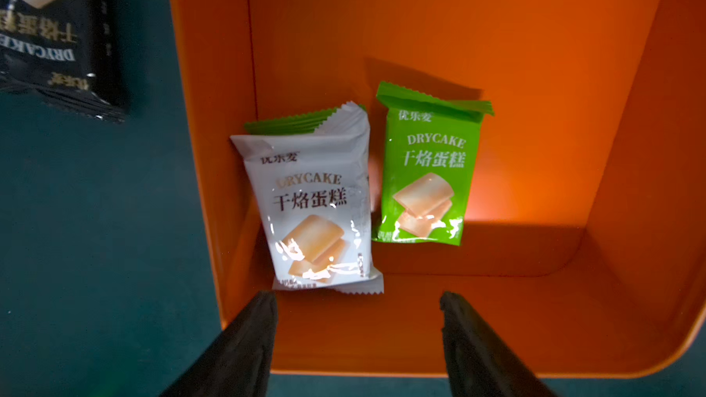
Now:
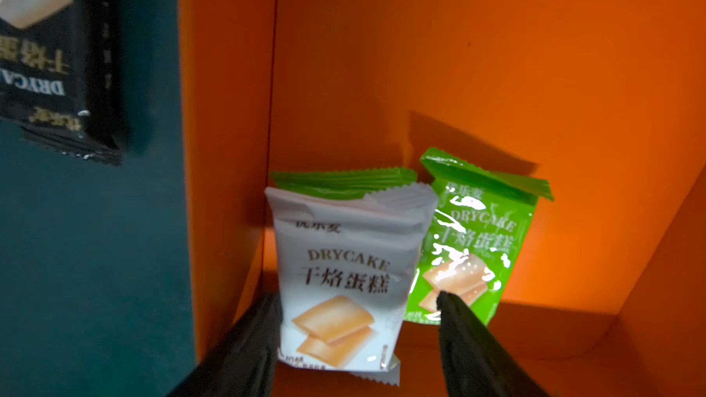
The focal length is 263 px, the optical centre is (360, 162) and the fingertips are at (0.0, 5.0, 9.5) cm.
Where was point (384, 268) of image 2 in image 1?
[338, 182]
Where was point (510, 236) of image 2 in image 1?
[462, 152]
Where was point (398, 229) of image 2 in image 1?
[342, 147]
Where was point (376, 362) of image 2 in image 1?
[356, 271]
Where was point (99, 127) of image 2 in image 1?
[104, 88]
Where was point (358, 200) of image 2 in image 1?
[312, 131]
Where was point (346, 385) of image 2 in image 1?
[338, 301]
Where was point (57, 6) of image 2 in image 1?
out of view
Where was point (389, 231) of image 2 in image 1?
[336, 150]
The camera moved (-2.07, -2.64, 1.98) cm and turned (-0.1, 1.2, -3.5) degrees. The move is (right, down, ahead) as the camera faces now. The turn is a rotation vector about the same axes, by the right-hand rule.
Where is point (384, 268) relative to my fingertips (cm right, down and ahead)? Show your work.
Same point in image 1: (338, 182)
Lens distortion: small
Without the rotation = (338, 182) rotated by (0.1, -1.2, 3.5) degrees = (331, 180)
Shift in y = 180 − 268 = -88 px
Pixels from centre = 180 − 162 = 18 px
Depth = (focal length × move down − pixels from centre × move ahead) / shift = (263 × (-2.64) − 18 × 1.98) / (-88) = (-694.32 − 35.64) / (-88) = -729.96 / (-88) = 8.3 cm
Right of the camera ≈ 0.8 cm
Down from the camera ≈ 3.1 cm
From the fingertips = (right, down, depth) − fingertips = (0.8, 3.1, 8.3) − (0.0, 5.0, 9.5) = (0.8, -1.9, -1.2) cm
If I closed now, would that point be between the fingertips? no
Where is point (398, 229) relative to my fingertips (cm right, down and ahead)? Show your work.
Same point in image 1: (342, 147)
Lens distortion: small
Without the rotation = (342, 147) rotated by (0.1, -1.2, 3.5) degrees = (337, 145)
Shift in y = 145 − 229 = -84 px
Pixels from centre = 145 − 162 = -17 px
Depth = (focal length × move down − pixels from centre × move ahead) / shift = (263 × (-2.64) − (-17) × 1.98) / (-84) = (-694.32 − (-33.66)) / (-84) = -660.66 / (-84) = 7.9 cm
Right of the camera = (x − centre x) × depth / focal length = (398 − 360) × 7.9 / 263 = 1.1 cm
Down from the camera = (y − centre y) × depth / focal length = (229 − 162) × 7.9 / 263 = 2.0 cm
From the fingertips = (right, down, depth) − fingertips = (1.1, 2.0, 7.9) − (0.0, 5.0, 9.5) = (1.1, -3.0, -1.6) cm
If I closed now, would that point be between the fingertips? no
